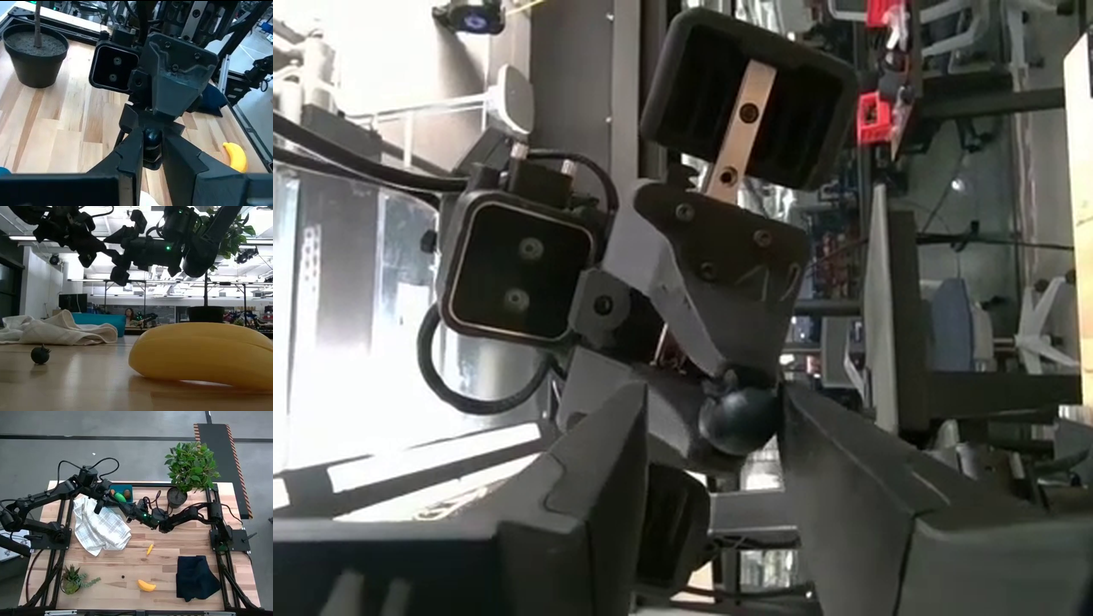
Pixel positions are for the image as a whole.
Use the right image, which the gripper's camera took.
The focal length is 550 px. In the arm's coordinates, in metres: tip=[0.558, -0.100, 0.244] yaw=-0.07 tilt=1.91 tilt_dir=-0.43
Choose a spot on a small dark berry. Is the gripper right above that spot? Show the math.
Small dark berry: pixel (742, 413)
Spot straight below the gripper: (720, 402)
Offset right in the picture ≈ -0.006 m, after correcting for the viewing angle (in raw pixels, the point is right of the landing spot)
Offset up in the picture ≈ 0.001 m
Picture right, in the arm's axes = (cos(yaw), sin(yaw)) = (cos(-0.07), sin(-0.07)) = (0.998, -0.070)
Picture up, in the arm's axes = (-sin(yaw), cos(yaw)) = (0.070, 0.998)
Move = offset right × picture right + offset up × picture up = -0.006 × (0.998, -0.070) + 0.001 × (0.070, 0.998) = (-0.006, 0.001) m
Goal = tip + move = (0.558, -0.100) + (-0.006, 0.001) = (0.552, -0.099) m
Length of the move = √((-0.006)² + 0.001²) = 0.006 m
Lined up (within 0.02 m)? 0.006 < 0.02, so yes
